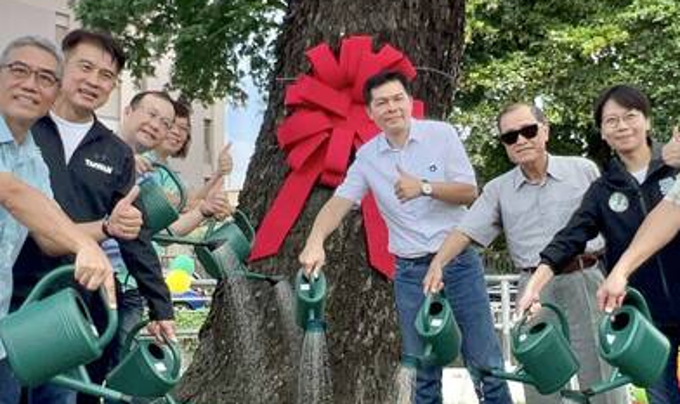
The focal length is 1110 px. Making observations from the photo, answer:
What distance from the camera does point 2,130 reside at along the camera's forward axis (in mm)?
3150

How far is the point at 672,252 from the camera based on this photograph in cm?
385

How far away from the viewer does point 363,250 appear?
514 cm

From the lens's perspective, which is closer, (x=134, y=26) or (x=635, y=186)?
(x=635, y=186)

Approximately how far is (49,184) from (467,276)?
178 centimetres

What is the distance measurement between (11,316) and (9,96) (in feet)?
2.16

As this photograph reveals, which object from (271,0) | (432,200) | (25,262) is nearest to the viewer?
(25,262)

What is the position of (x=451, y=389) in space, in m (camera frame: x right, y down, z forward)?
(0.86, 1.44, 8.52)

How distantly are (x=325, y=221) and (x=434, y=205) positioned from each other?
449 millimetres

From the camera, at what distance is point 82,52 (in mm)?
3858

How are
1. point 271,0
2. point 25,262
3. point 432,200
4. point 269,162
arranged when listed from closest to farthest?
point 25,262, point 432,200, point 269,162, point 271,0

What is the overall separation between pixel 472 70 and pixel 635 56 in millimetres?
2748

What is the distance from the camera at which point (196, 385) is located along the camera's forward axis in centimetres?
531

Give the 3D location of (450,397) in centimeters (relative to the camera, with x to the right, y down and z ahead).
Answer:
(84, 149, 848)

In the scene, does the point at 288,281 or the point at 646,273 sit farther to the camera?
the point at 288,281

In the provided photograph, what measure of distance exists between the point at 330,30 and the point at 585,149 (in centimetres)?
1571

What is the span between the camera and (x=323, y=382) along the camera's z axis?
16.4ft

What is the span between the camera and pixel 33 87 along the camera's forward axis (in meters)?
3.17

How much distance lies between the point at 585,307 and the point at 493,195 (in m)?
0.57

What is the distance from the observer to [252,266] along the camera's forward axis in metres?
5.25

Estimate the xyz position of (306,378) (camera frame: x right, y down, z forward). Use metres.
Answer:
(-0.15, 0.80, 5.03)

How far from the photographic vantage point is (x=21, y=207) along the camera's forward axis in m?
2.93

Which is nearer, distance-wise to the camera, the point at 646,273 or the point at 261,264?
the point at 646,273
